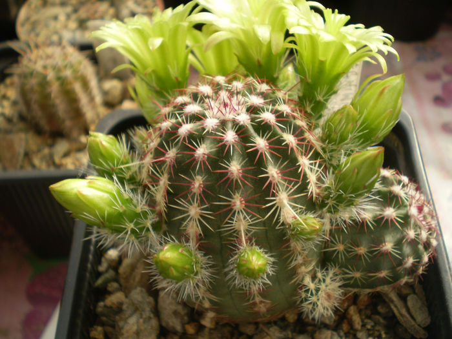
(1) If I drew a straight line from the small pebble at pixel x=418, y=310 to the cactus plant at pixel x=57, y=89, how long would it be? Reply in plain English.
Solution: Straight line: 137 mm.
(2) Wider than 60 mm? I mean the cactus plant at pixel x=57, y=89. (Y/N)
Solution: N
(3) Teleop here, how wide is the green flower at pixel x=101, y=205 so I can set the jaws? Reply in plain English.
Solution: Around 10 mm across.
